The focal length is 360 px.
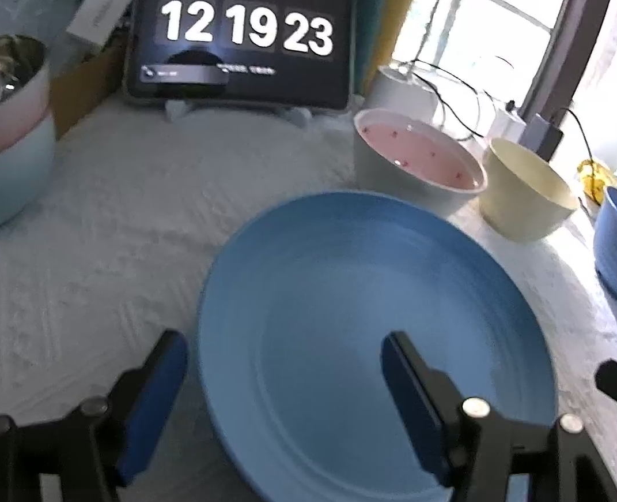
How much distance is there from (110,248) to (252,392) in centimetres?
12.5

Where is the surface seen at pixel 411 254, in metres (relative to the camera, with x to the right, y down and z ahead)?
(0.065, 0.002, 0.217)

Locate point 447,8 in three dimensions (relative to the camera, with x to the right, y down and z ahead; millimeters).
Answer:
(801, -1332, 1514)

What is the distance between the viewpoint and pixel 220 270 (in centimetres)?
14.7

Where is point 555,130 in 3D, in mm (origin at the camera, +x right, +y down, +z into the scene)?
(349, -164, 385)

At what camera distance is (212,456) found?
12.9 centimetres

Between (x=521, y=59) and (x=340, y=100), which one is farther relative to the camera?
(x=521, y=59)

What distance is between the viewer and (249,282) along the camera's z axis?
0.534ft

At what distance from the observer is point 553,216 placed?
0.268 metres

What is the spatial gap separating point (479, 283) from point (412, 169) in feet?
0.492

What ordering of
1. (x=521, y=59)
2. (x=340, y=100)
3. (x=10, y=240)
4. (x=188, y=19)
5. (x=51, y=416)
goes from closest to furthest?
1. (x=51, y=416)
2. (x=10, y=240)
3. (x=188, y=19)
4. (x=340, y=100)
5. (x=521, y=59)

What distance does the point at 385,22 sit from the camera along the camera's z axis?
0.370 meters

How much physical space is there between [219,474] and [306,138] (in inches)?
11.74

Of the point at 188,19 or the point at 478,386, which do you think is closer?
the point at 478,386

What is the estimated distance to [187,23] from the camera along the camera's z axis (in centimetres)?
28.7

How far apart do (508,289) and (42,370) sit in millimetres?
270

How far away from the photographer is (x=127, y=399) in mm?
74

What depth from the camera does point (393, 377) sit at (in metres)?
0.107

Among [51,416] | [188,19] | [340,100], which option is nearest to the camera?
[51,416]

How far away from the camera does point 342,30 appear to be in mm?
349

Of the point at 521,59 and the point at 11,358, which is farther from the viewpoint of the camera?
the point at 521,59

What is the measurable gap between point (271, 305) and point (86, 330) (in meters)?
0.096

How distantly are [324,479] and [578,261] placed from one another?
1.252 ft
